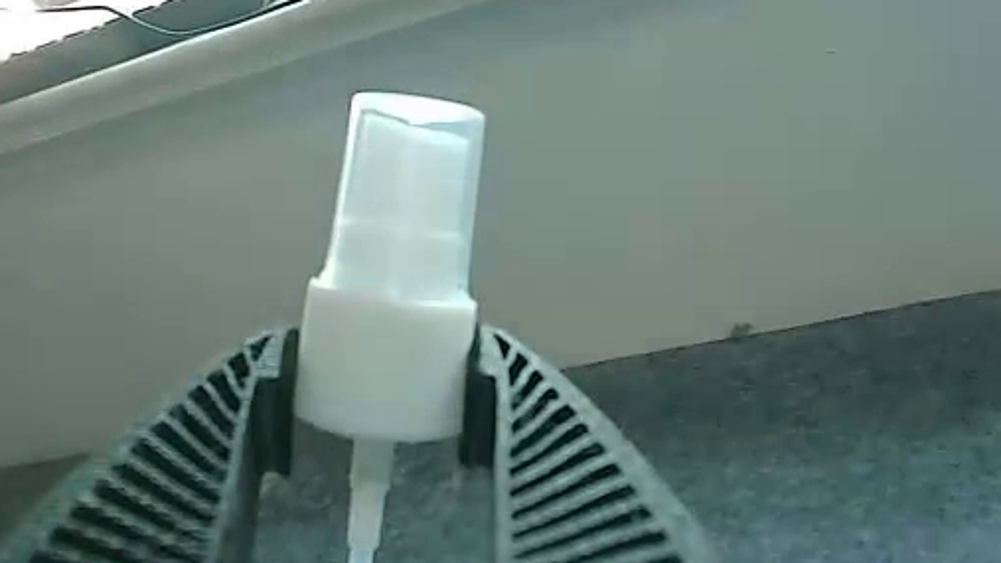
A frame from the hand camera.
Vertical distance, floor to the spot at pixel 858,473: 0 cm
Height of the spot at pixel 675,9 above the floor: 19 cm
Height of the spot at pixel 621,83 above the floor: 16 cm
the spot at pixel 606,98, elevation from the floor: 16 cm
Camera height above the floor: 30 cm
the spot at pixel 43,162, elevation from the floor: 22 cm
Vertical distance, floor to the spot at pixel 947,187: 6 cm
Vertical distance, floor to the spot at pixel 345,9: 25 cm
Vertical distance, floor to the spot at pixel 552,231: 9 cm
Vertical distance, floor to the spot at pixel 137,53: 27 cm
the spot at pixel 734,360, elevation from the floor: 0 cm
